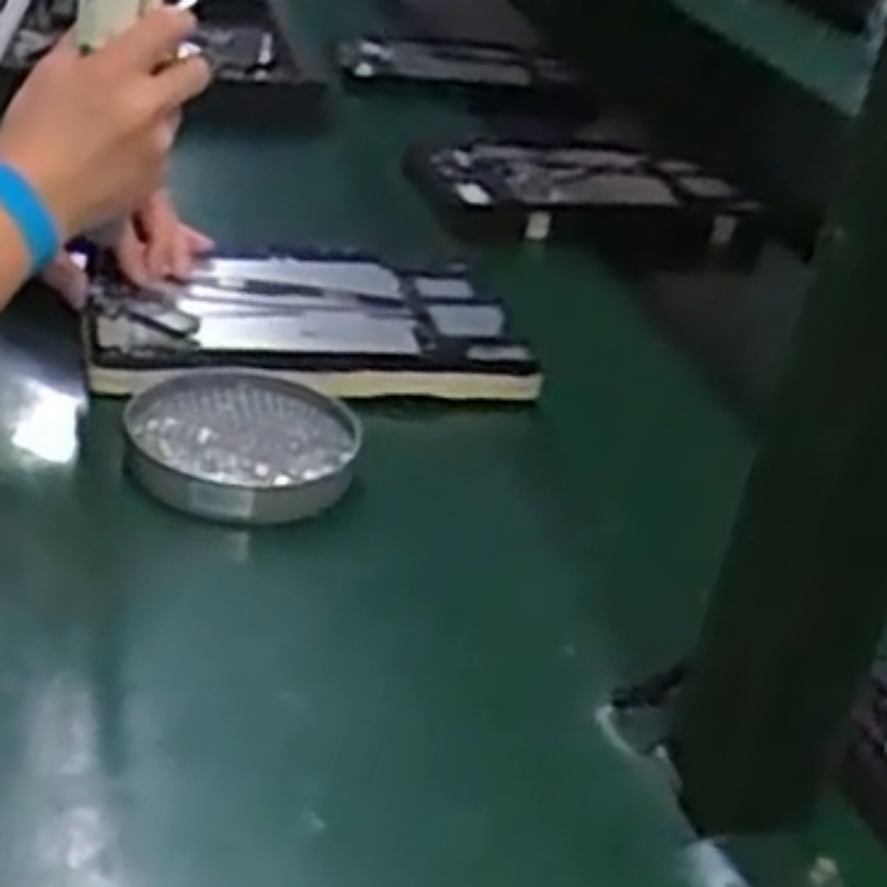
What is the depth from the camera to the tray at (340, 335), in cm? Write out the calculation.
Edge pixels: (80, 335), (524, 341)
Actual size parallel to the image plane ≈ 25.7 cm
Apparent size = √((524 − 80)² + (341 − 335)²) = 444 px
Focal length ≈ 1460 px
Distance from the camera = focal length × actual size / apparent size = 1460 × 25.7 / 444 = 84.5 cm
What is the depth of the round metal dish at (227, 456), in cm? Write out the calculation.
Edge pixels: (121, 419), (362, 447)
Actual size parallel to the image plane ≈ 12.1 cm
Apparent size = √((362 − 121)² + (447 − 419)²) = 243 px
Distance from the camera = focal length × actual size / apparent size = 1460 × 12.1 / 243 = 72.7 cm
